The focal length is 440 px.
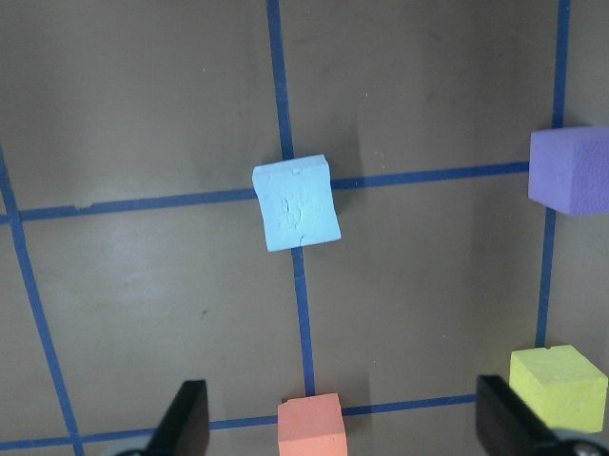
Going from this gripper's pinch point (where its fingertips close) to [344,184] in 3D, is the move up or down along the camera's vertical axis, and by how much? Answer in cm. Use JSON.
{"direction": "up", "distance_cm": 9.6}

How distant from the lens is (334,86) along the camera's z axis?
0.368 meters

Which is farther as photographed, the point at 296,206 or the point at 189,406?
the point at 296,206

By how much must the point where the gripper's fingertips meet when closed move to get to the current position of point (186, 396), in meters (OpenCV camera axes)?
(-0.048, -0.007, -0.028)

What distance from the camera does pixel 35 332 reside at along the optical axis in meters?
0.418

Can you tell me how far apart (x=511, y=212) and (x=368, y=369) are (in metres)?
0.205

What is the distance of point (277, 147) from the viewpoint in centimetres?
38.0

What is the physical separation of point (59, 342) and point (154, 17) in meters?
0.309

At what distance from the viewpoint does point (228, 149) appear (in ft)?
1.242

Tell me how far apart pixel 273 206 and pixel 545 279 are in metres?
0.282

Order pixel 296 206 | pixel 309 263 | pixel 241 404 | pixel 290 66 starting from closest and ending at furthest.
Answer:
pixel 296 206 → pixel 290 66 → pixel 309 263 → pixel 241 404

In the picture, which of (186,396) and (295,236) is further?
(295,236)

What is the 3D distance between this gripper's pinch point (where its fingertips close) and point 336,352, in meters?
0.289

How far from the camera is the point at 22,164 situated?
0.373 m

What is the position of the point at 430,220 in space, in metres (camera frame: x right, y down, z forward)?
(0.114, -0.007, 0.406)

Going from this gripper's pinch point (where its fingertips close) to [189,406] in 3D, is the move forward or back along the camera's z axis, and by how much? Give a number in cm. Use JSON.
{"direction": "back", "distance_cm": 3.4}

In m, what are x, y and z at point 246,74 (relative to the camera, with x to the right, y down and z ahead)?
(-0.049, -0.126, 0.362)

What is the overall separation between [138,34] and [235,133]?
0.348ft

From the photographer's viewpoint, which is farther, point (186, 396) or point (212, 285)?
point (212, 285)

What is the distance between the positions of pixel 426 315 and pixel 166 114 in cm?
30.3

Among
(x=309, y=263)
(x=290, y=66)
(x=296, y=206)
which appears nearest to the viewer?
(x=296, y=206)

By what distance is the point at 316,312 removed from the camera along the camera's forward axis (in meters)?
0.427

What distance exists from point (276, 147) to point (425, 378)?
0.279 metres

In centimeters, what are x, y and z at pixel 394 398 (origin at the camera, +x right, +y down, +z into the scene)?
(9.1, 17.7, 45.9)

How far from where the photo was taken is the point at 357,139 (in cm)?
38.1

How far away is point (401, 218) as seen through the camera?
0.404m

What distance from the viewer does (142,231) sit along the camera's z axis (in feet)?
1.296
